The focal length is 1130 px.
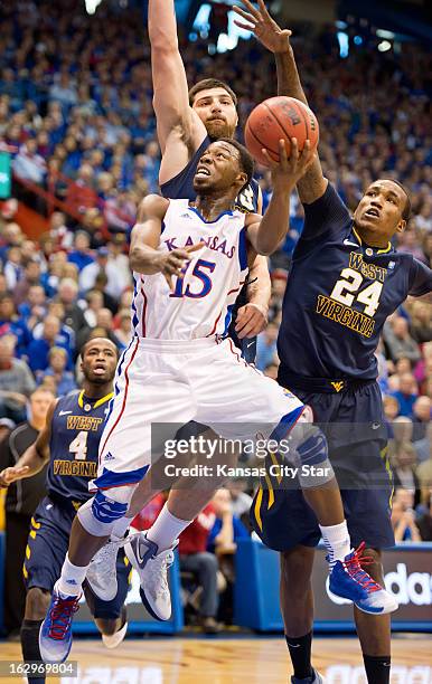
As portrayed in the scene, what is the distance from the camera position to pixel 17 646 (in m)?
9.90

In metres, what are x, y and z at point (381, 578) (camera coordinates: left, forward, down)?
(-0.90, 6.21, 1.30)

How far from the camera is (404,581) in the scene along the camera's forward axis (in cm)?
1173

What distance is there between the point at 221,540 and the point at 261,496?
18.8 ft

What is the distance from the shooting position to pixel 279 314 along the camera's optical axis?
1555cm

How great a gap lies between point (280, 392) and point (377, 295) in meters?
1.08

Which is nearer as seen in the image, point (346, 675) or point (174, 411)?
point (174, 411)

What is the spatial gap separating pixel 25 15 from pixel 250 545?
1378 centimetres

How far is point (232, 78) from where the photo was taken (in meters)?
25.1

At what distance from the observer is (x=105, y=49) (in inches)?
899

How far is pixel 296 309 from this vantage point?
6.38 meters

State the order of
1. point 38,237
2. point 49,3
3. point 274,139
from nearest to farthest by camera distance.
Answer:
point 274,139 < point 38,237 < point 49,3

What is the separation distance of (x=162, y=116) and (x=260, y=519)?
2.29 metres

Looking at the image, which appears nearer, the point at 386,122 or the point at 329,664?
the point at 329,664

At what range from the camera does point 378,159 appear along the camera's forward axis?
2433 cm

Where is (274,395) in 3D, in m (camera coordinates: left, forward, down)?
(-0.29, 5.58, 0.26)

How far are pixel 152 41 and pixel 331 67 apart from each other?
2281 centimetres

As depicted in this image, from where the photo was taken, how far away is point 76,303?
1395cm

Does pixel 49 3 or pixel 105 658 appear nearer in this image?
pixel 105 658

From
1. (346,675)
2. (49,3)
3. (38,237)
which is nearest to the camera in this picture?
(346,675)

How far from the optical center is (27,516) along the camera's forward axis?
34.3ft

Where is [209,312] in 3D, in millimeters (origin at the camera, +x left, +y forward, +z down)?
(31, 5746, -150)

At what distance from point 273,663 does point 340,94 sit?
65.3ft
